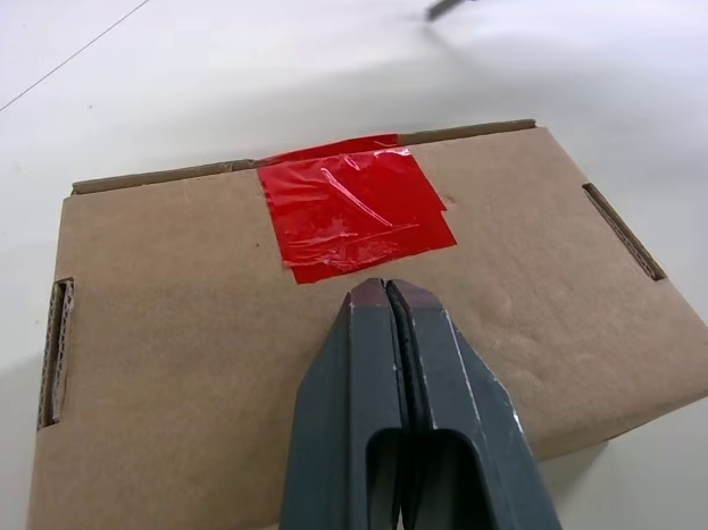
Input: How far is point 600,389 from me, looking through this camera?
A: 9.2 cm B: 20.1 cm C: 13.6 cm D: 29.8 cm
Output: A
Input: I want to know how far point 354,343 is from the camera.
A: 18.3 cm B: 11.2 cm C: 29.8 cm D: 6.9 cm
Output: D
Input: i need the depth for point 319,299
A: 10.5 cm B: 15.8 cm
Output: A
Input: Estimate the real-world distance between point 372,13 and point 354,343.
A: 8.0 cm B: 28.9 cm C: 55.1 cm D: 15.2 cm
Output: B
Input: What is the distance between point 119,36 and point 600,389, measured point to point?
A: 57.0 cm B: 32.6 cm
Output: B
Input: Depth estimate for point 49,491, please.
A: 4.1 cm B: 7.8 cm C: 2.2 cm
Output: B
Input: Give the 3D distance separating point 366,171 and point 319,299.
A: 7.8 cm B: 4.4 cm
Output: B
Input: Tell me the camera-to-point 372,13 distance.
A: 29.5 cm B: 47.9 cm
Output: A
